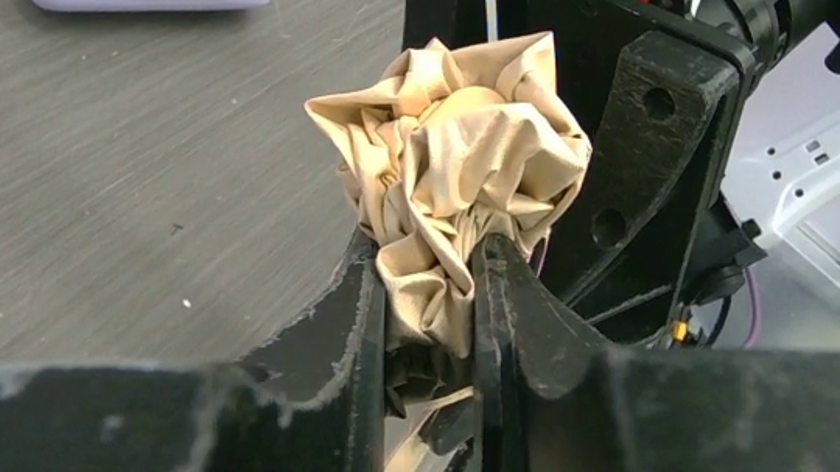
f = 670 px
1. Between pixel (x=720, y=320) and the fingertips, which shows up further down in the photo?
Pixel (x=720, y=320)
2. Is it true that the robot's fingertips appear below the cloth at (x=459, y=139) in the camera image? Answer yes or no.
Yes
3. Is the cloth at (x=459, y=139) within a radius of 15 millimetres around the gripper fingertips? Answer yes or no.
No
